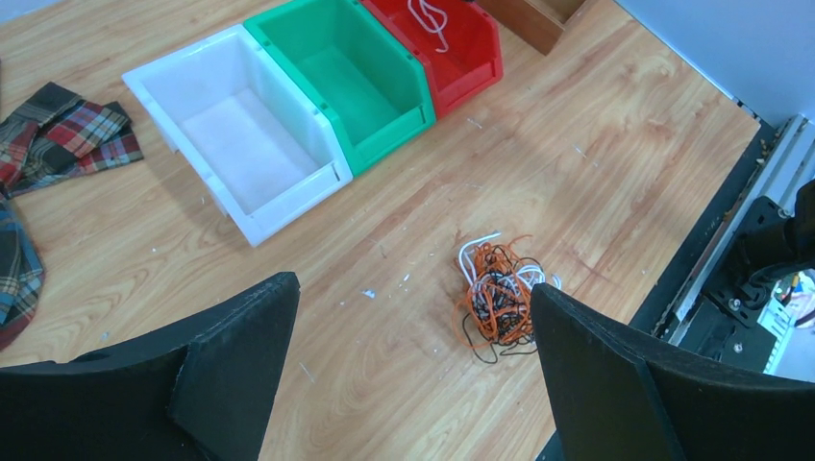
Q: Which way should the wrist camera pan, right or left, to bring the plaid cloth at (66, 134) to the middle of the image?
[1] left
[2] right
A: [1]
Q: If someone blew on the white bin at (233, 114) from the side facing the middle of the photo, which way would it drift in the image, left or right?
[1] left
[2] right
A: [1]
